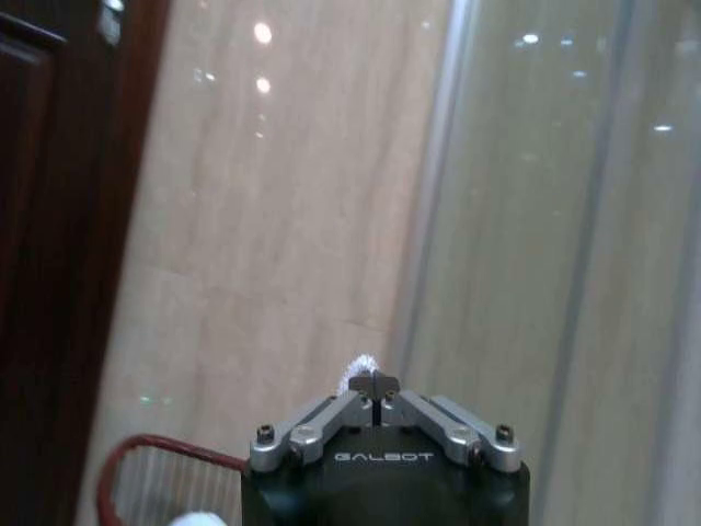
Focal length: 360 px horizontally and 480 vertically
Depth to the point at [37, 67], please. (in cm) around 65.4cm
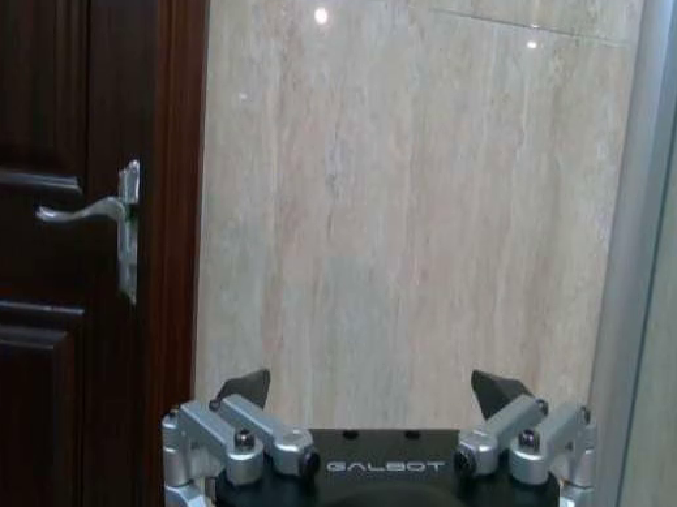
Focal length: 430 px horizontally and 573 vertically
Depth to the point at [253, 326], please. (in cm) around 51.4cm
